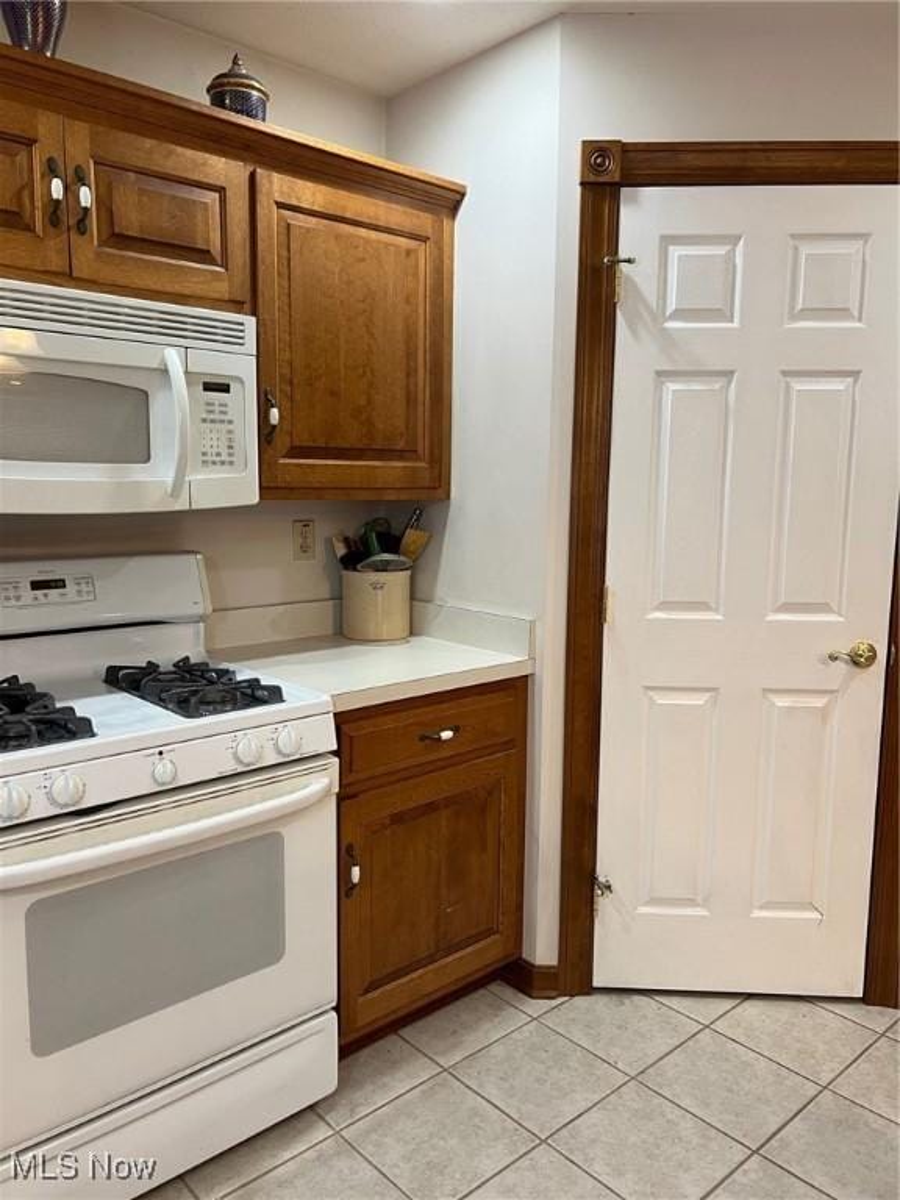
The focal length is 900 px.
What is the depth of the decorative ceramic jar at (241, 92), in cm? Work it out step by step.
Opposite edges: (223, 71), (264, 122)
Actual size ≈ 15.1 cm
Apparent size = √((264 - 223)² + (122 - 71)²) = 65 px
Depth = focal length · actual size / apparent size = 900 · 15.1 / 65 = 209.1 cm
